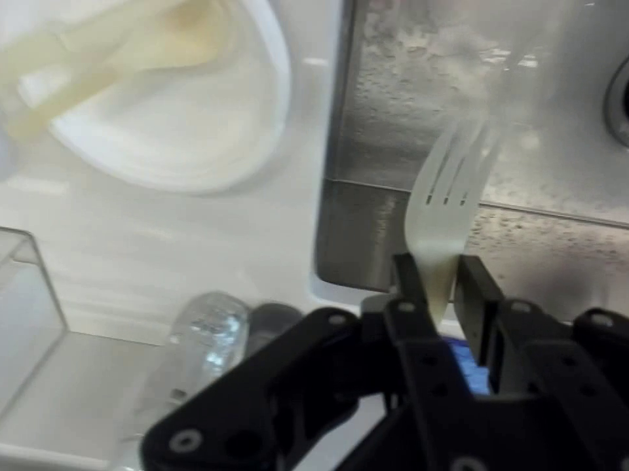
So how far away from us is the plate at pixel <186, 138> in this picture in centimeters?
Approximately 29 cm.

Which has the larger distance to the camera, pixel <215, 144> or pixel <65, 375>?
Pixel <65, 375>.

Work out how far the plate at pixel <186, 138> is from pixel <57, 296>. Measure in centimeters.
Approximately 21 cm.

